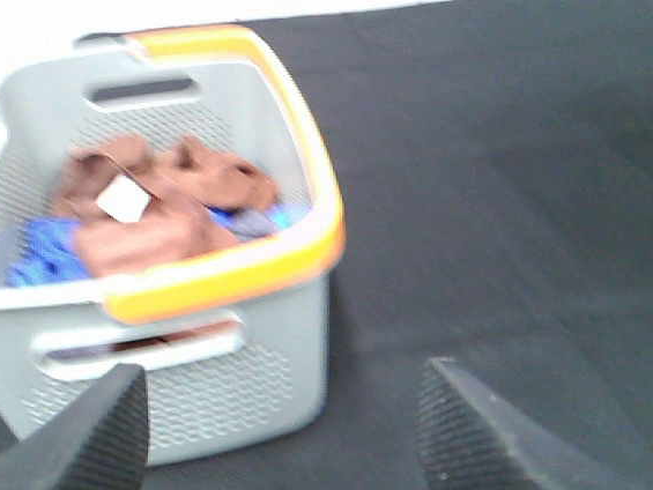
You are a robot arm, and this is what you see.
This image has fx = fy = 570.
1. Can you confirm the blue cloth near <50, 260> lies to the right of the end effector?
No
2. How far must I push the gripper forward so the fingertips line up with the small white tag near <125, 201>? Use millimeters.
About 363 millimeters
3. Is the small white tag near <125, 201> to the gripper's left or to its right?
Left
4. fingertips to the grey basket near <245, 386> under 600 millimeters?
Yes
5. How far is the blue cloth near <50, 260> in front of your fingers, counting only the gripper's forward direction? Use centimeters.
About 37.1 centimeters
